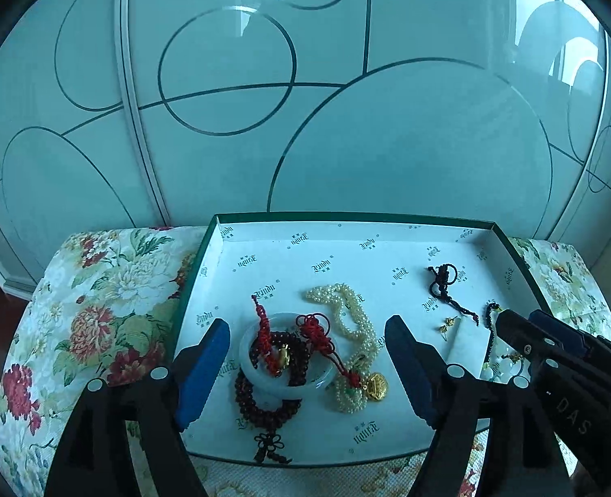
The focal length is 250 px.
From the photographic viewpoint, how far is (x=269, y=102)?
0.223 m

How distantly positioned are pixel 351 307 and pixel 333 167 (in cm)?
16.1

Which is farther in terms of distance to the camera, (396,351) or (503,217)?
(503,217)

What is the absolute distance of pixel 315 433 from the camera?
128 mm

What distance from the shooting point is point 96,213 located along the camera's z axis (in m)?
0.303

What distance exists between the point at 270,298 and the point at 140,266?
0.158 m

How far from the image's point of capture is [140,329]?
0.177 m

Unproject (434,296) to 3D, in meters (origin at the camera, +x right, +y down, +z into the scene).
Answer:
(0.121, 0.045, 0.209)

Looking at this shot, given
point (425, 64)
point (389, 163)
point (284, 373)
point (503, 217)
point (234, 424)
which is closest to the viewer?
point (234, 424)

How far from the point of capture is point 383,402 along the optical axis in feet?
0.468

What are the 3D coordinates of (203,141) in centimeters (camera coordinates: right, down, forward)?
(-11.6, -12.2, 24.9)

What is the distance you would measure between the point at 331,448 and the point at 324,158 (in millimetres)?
272

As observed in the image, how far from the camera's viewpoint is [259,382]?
13.8 centimetres

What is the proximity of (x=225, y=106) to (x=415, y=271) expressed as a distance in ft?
0.851

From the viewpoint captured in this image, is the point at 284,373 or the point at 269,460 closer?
the point at 269,460

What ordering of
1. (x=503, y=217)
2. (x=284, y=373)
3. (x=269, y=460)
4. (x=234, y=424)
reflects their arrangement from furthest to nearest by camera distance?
(x=503, y=217) → (x=284, y=373) → (x=234, y=424) → (x=269, y=460)

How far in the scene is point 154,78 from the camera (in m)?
0.187

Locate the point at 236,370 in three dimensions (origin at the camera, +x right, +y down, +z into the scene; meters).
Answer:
(-0.050, 0.087, 0.160)

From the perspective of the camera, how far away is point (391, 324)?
0.105 meters

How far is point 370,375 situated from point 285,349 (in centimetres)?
6.3

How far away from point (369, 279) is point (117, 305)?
9.93 inches

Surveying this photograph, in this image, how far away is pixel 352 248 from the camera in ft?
0.830
